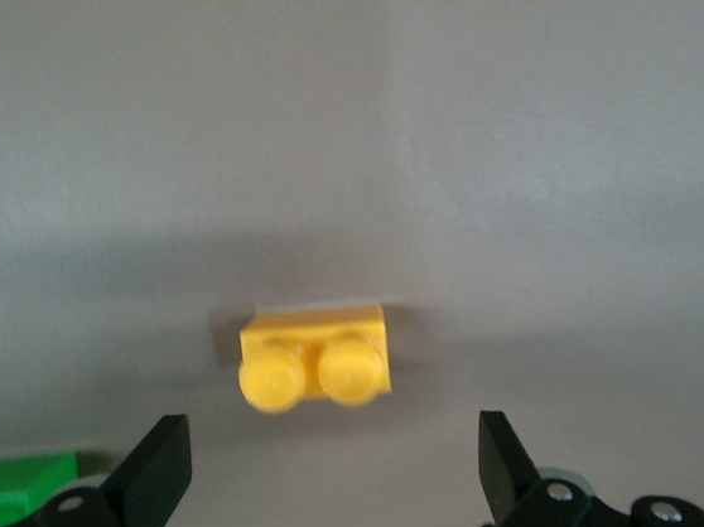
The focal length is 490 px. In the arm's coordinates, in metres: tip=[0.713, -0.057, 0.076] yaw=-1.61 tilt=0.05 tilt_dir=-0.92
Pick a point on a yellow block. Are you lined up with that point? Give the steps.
Yellow block: at (328, 352)
Where the gripper would land: (339, 383)
Gap right in the picture ≈ -0.004 m
Gap up in the picture ≈ 0.012 m
Picture right, in the arm's axes = (cos(yaw), sin(yaw)) = (cos(-1.61), sin(-1.61)) = (-0.039, -0.999)
Picture up, in the arm's axes = (-sin(yaw), cos(yaw)) = (0.999, -0.039)
Move = gap right * picture right + gap up * picture up = -0.004 * (-0.039, -0.999) + 0.012 * (0.999, -0.039) = (0.012, 0.004) m
Goal = tip + move = (0.713, -0.057) + (0.012, 0.004) = (0.725, -0.053) m
Length of the move = sqrt(0.012^2 + 0.004^2) = 0.013 m
Lined up (within 0.02 m)? 0.013 < 0.02, so yes
